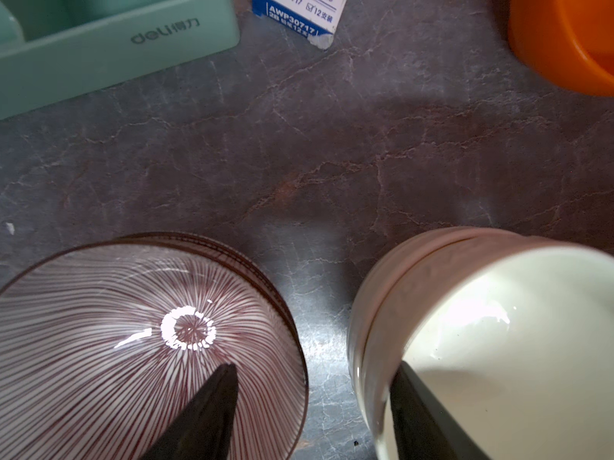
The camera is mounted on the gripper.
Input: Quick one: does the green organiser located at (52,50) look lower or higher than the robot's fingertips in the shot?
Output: Higher.
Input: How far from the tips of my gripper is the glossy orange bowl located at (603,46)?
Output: 24.2 cm.
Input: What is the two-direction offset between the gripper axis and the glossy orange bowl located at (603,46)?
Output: Right by 17.7 cm, then up by 10.9 cm.
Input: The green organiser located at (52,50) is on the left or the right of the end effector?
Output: Left.
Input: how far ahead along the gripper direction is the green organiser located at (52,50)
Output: 6.4 cm.
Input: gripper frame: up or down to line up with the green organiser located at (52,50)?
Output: Up.
